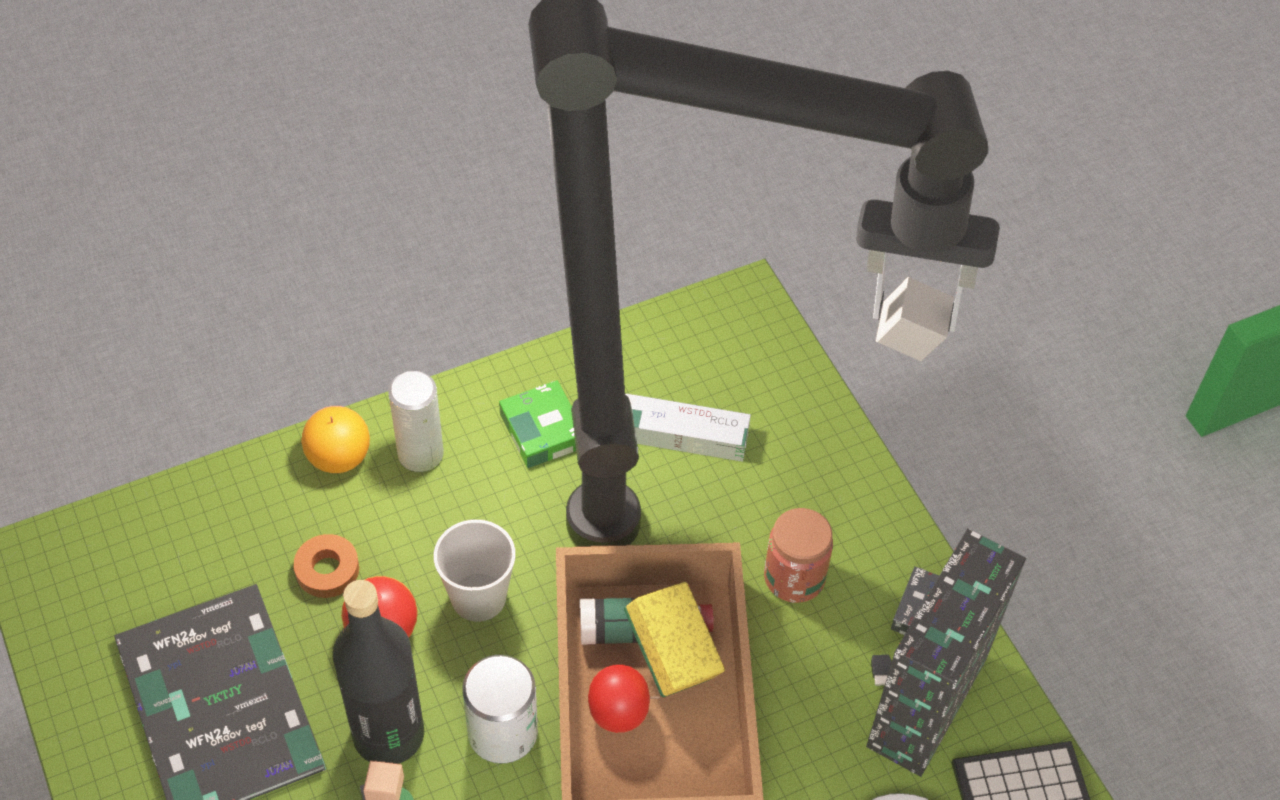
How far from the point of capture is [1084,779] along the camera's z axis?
1926 millimetres

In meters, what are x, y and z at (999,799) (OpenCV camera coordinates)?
(0.371, 0.412, 1.892)

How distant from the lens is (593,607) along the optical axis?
1970 millimetres

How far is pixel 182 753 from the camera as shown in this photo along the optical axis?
1904 mm

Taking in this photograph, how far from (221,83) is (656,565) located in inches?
70.20

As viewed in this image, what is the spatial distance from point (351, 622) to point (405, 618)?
239 mm

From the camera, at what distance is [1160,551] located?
9.445 ft

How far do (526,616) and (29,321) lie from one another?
144.0 centimetres

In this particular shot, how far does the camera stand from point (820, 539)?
1969mm

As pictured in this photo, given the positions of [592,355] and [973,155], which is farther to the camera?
[592,355]

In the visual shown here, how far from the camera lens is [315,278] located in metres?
3.147

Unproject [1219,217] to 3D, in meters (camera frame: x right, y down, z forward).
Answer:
(1.036, -0.326, 3.279)

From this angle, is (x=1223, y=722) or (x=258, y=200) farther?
(x=258, y=200)

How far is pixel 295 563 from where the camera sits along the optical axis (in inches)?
79.83

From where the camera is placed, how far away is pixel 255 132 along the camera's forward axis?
131.38 inches

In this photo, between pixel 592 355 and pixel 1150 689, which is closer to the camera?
pixel 592 355

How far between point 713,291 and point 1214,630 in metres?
1.059

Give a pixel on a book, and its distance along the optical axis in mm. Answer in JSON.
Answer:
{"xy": [219, 701], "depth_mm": 1939}
